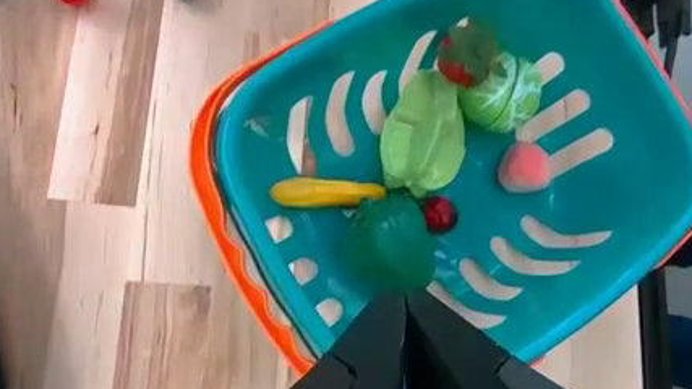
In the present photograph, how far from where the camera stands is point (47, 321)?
10.50 inches

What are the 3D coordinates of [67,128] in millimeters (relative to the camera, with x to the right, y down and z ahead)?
(-151, -35, 290)

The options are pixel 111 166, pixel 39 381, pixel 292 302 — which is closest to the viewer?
pixel 292 302

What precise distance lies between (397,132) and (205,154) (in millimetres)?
115

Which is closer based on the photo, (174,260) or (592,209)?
(174,260)

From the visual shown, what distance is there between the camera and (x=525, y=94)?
30.5 cm

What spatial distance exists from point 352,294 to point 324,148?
0.087 metres

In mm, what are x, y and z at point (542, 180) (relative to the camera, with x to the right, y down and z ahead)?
(117, -8, 310)

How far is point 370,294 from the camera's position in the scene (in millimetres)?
299

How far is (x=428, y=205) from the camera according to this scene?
0.303m

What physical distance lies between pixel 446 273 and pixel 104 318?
19.1cm

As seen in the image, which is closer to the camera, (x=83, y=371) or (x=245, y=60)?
(x=83, y=371)

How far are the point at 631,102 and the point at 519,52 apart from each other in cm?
6.9

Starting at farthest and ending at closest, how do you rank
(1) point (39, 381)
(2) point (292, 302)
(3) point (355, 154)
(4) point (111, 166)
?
1. (3) point (355, 154)
2. (4) point (111, 166)
3. (1) point (39, 381)
4. (2) point (292, 302)

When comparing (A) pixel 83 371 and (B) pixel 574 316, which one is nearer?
(B) pixel 574 316

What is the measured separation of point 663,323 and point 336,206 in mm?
236

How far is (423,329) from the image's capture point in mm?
83

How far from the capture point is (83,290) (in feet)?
0.896

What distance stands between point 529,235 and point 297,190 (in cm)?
14.9

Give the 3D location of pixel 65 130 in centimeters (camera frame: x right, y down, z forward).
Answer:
(-15.1, -3.4, 28.9)

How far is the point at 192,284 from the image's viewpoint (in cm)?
28.5

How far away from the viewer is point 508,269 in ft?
1.029

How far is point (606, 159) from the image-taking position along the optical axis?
1.011 ft
